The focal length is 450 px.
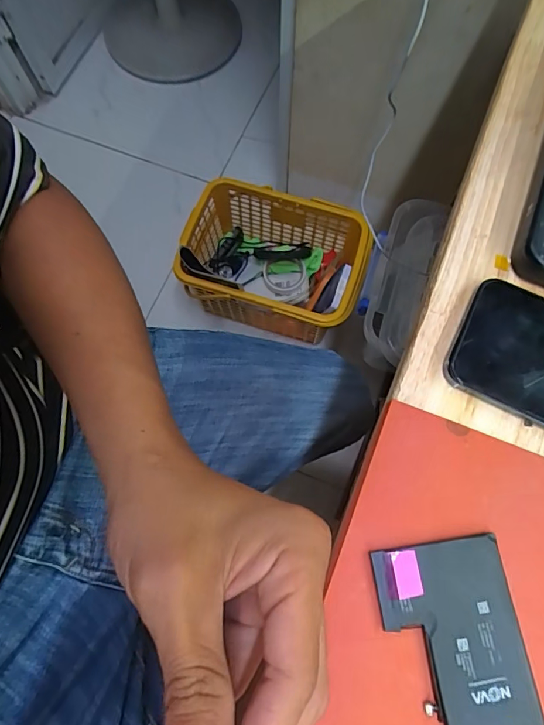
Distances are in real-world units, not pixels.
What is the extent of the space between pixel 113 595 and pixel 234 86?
113.9cm

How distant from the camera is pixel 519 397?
253 millimetres

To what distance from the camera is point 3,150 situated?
26.4cm

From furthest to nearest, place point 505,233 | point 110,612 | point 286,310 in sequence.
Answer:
point 286,310, point 110,612, point 505,233

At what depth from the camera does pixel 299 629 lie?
14.6 cm

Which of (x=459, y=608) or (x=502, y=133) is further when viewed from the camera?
(x=502, y=133)

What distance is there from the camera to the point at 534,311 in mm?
271

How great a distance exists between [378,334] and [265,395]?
12.36 inches

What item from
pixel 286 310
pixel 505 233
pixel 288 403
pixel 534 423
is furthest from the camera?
pixel 286 310

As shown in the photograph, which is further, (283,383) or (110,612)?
(283,383)

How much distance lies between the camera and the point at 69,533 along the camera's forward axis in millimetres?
393

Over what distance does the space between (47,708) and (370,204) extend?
0.95 metres

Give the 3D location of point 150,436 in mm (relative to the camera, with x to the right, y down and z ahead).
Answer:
(-53, 33, 197)

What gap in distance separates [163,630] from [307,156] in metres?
1.15

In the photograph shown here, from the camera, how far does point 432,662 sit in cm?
21.7

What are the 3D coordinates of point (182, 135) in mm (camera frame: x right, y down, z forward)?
(-251, -637, 1271)

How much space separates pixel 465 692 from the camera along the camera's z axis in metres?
0.21

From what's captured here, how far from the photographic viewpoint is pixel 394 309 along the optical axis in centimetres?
71.9

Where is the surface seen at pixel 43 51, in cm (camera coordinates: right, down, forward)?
(-53.5, -72.9, 106.9)

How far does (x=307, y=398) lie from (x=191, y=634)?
0.39 meters

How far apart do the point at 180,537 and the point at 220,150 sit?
4.248 feet

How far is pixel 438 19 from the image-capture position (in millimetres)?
546

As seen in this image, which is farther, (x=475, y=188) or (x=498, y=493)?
(x=475, y=188)
